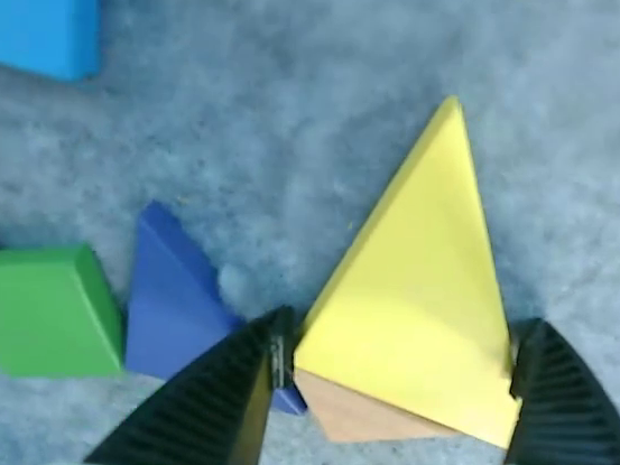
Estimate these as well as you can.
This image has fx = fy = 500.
1. please estimate depth for the spot at pixel (x=391, y=257)
roughly 10.1cm
2. How far from the camera would you say the green square at (x=35, y=306) is?
roughly 12.1cm
3. Find the distance between the yellow triangle at (x=417, y=295) and the camera.
roughly 10.5cm
4. is the spot at pixel (x=505, y=36) closer than 4cm to the camera
Return a boolean.
false
5. Is the camera more than 5cm away from the dark blue triangle at (x=175, y=295)? Return a boolean.
true
6. Compute the depth of the spot at pixel (x=324, y=21) in camera coordinates.
roughly 8.5cm
7. Which object has the greater depth, the spot at pixel (x=205, y=327) or the spot at pixel (x=39, y=34)?
the spot at pixel (x=205, y=327)
